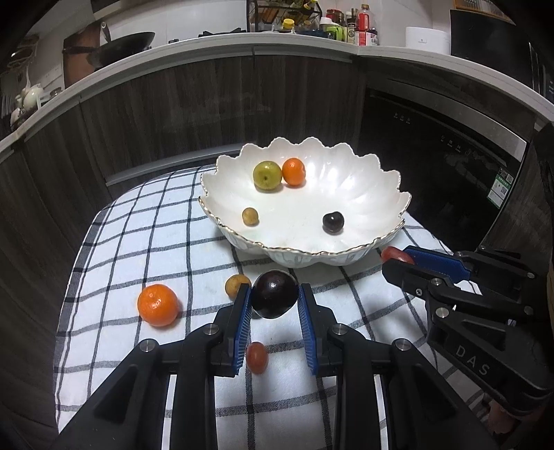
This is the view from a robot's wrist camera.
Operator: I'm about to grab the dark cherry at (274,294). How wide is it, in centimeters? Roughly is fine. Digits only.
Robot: 3
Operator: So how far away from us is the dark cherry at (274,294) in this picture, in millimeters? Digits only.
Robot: 108
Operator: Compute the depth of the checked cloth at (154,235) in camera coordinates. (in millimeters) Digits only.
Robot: 283
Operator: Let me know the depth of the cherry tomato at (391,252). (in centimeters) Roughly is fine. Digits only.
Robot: 14
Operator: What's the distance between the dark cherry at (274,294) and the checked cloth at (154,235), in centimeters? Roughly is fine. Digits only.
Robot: 25
